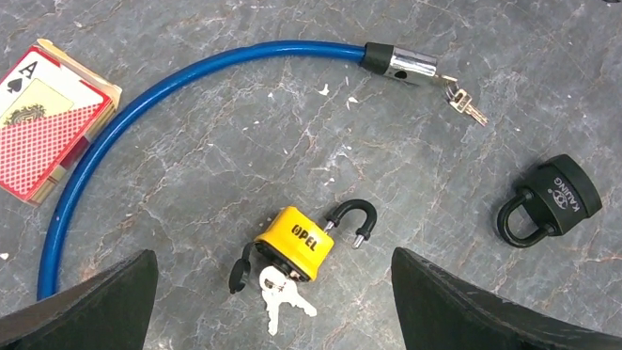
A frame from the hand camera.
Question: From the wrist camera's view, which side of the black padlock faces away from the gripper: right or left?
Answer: right

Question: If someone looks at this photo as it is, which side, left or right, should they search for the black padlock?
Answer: right

